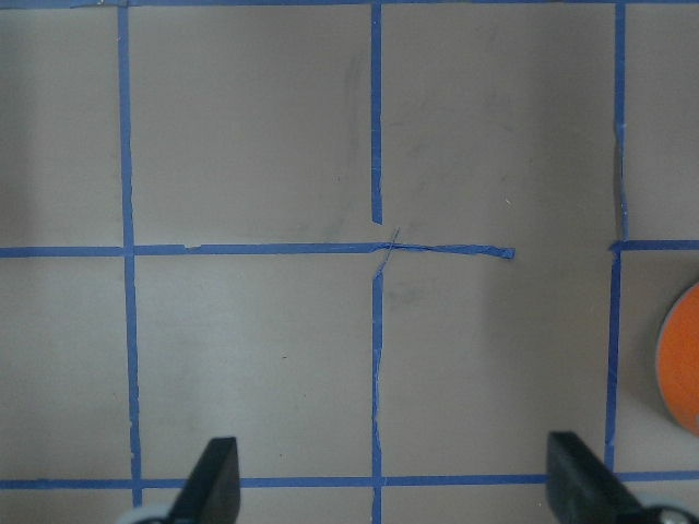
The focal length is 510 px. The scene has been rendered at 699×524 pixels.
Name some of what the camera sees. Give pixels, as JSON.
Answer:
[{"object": "can", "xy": [683, 361]}]

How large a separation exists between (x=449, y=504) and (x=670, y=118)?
445 mm

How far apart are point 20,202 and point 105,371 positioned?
0.185 m

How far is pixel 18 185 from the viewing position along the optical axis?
0.492 meters

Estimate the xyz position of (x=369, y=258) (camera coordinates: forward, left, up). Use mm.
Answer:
(502, -18, 5)

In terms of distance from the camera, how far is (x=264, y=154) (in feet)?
1.618

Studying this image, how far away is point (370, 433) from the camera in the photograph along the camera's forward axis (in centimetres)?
51.5

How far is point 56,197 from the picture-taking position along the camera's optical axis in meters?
0.494

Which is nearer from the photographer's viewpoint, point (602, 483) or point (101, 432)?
point (602, 483)

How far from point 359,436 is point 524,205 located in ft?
0.930

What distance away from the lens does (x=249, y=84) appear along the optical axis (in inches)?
19.22

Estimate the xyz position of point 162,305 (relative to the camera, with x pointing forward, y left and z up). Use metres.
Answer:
(0.502, 0.187, -0.041)

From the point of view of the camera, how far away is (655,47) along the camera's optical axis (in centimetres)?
49.0

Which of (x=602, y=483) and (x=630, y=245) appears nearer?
(x=602, y=483)

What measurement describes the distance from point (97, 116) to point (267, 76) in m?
0.168

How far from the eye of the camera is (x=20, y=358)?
0.505 meters

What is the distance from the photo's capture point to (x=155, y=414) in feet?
1.674
